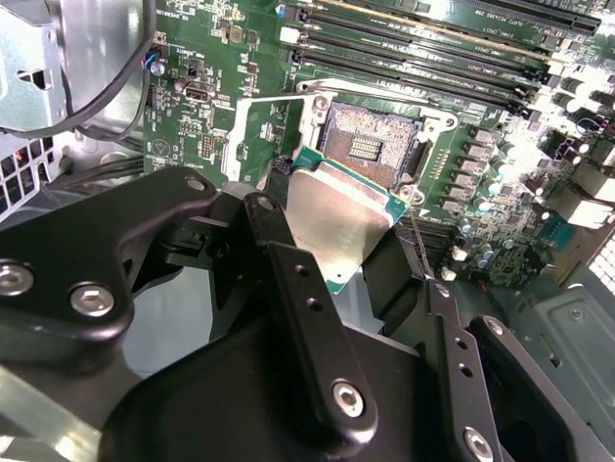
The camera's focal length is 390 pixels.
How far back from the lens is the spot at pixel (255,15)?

21.3 centimeters

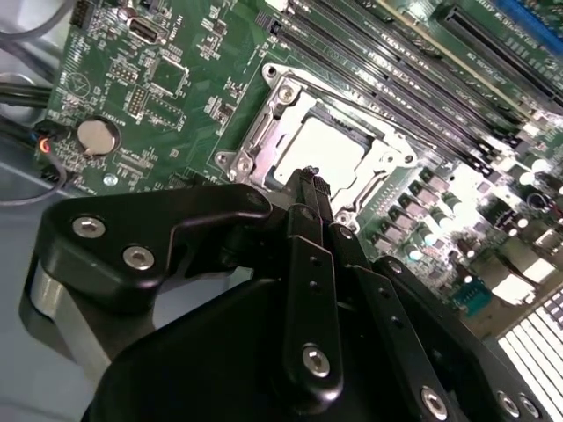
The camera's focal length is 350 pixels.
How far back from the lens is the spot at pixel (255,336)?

7.3 centimeters

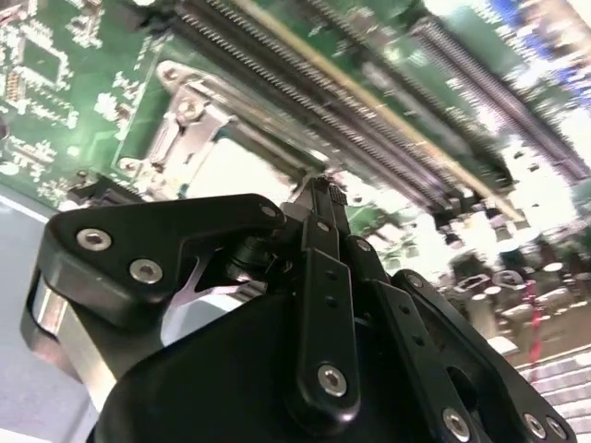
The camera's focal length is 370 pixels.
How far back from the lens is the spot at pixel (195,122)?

14.6 centimeters

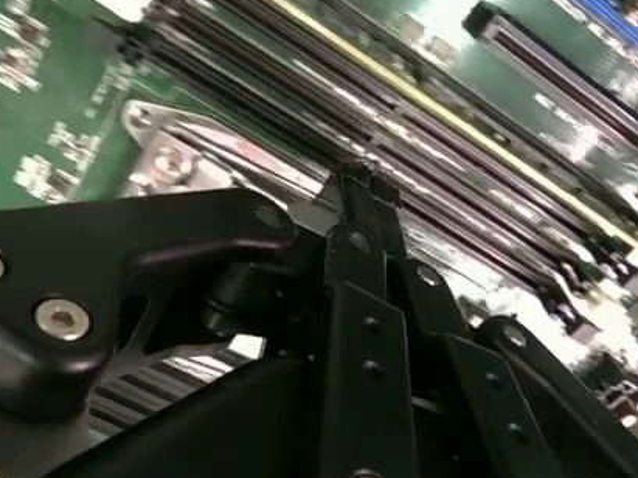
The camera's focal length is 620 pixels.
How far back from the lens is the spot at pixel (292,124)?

15.8 centimeters

